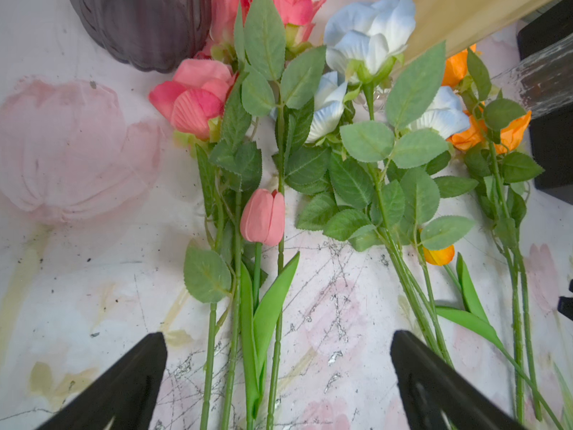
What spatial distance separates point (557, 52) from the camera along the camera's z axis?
0.316m

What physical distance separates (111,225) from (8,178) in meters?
0.069

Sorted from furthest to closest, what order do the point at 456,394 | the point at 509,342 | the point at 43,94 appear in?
1. the point at 509,342
2. the point at 43,94
3. the point at 456,394

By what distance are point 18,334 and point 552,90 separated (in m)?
0.598

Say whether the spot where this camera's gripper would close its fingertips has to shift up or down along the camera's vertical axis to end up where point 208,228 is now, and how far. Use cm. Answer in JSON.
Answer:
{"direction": "up", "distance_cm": 3.7}

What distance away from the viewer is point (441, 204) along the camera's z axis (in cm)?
33.7

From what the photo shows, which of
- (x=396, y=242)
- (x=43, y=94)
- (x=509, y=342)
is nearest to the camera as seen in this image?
(x=43, y=94)

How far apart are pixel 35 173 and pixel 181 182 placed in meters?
0.096

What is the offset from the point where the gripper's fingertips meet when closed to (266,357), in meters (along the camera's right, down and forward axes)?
(-0.013, 0.059, 0.101)

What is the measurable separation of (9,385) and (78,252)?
8.0cm

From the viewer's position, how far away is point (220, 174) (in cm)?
19.9

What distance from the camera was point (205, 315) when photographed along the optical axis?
0.198 meters

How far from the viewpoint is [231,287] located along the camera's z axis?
202 millimetres

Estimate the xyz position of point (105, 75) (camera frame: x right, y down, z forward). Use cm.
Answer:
(-15.0, -10.8, 19.2)

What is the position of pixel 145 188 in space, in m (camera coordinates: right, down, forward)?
(-0.115, -0.020, 0.192)

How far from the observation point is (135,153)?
193 millimetres

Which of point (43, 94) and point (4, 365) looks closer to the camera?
point (4, 365)

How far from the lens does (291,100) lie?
219mm

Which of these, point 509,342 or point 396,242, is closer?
point 396,242

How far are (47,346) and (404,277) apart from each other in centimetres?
29.4

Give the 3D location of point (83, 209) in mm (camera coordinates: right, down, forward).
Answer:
(-150, -4, 173)

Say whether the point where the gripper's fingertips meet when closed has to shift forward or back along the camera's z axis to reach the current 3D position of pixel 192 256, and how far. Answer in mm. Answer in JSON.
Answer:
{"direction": "forward", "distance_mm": 71}

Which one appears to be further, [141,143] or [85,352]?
[141,143]

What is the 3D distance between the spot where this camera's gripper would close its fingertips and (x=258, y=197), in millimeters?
114

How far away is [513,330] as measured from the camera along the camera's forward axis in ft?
1.148

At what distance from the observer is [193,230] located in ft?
0.667

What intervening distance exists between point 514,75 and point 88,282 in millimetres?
555
